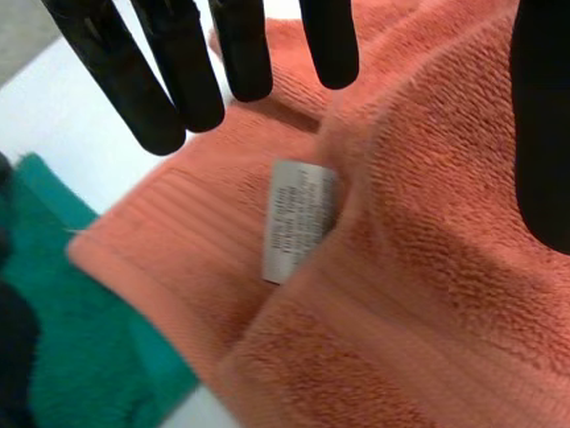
Input: Estimate how far the point at 191,325 lies from the teal cloth located at 73,329 in the physical scene.
Output: 6.4 cm
Input: I need the depth offset of the point at 66,91 relative to the teal cloth located at 73,329, please.
Output: 20.9 cm
Input: Find out if the point at 191,325 is farther than 10 cm from the camera
Write 1 for yes and 0 for no.
Output: 1
Input: For this image, determine the depth of the point at 45,65.
Output: 51.9 cm
Input: How much more distant than the point at 185,375 is the point at 110,252?
Output: 5.4 cm
